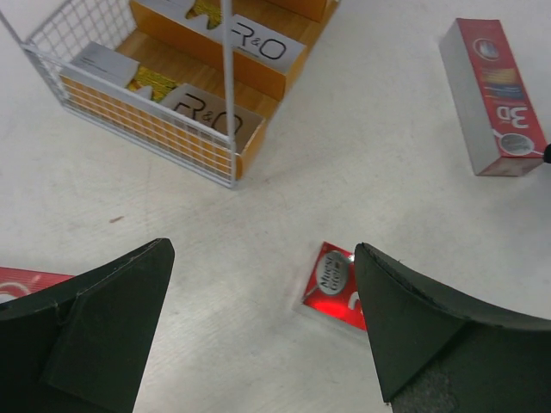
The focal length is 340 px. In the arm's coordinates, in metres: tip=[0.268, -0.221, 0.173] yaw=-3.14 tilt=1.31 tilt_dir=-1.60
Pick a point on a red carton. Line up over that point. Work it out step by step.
Red carton: at (500, 125)
Where the gripper would land: (248, 304)
Offset right in the picture ≈ 0.250 m
Offset up in the picture ≈ 0.182 m
Picture right, in the arm's axes = (cos(yaw), sin(yaw)) = (cos(-3.14), sin(-3.14)) = (-1.000, -0.002)
Picture up, in the arm's axes = (-sin(yaw), cos(yaw)) = (0.002, -1.000)
Move = offset right × picture right + offset up × picture up = 0.250 × (-1.000, -0.002) + 0.182 × (0.002, -1.000) = (-0.250, -0.182) m
New position = tip + move = (0.268, -0.221) + (-0.250, -0.182) = (0.018, -0.403) m
Distance to move = √((-0.250)² + (-0.182)²) = 0.309 m
Lined up before the move (within 0.02 m)? 0.309 ≥ 0.02, so no
